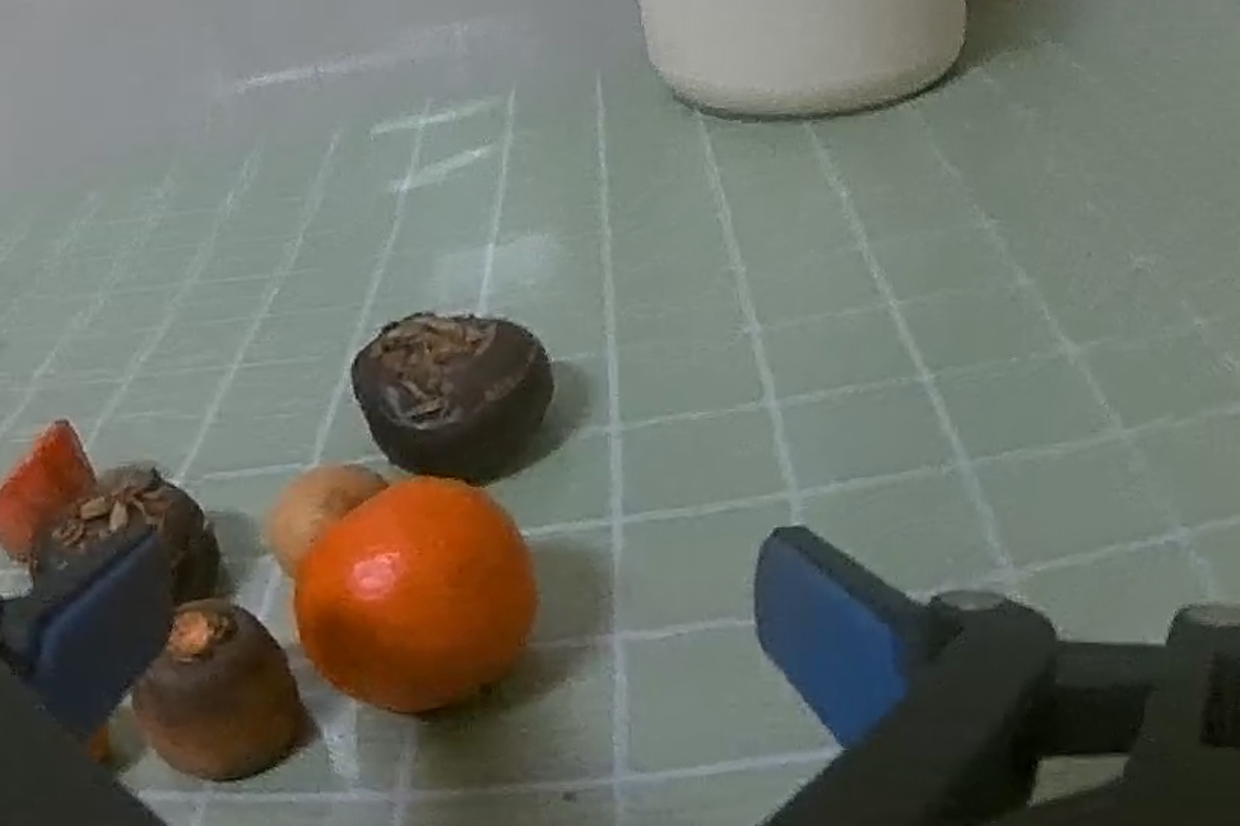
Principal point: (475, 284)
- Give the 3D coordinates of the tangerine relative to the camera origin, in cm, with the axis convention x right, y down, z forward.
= (-0.8, 5.1, 17.8)
